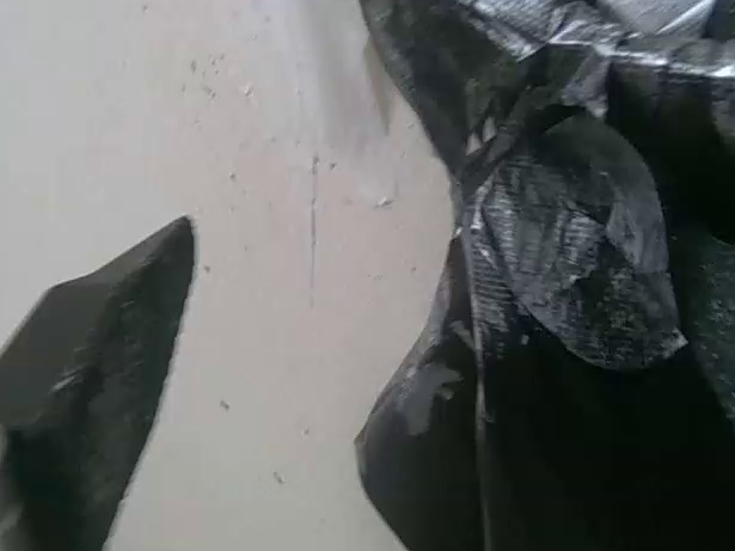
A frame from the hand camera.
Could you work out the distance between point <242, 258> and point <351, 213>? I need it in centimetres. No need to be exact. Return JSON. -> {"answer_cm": 7}
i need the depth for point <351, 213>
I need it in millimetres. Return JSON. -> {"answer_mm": 192}
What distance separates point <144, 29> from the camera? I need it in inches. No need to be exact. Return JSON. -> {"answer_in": 8}
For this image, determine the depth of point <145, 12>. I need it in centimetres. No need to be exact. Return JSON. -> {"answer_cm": 21}
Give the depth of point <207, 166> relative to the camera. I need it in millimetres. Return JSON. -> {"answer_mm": 229}
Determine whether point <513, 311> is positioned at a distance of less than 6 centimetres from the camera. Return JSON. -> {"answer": false}
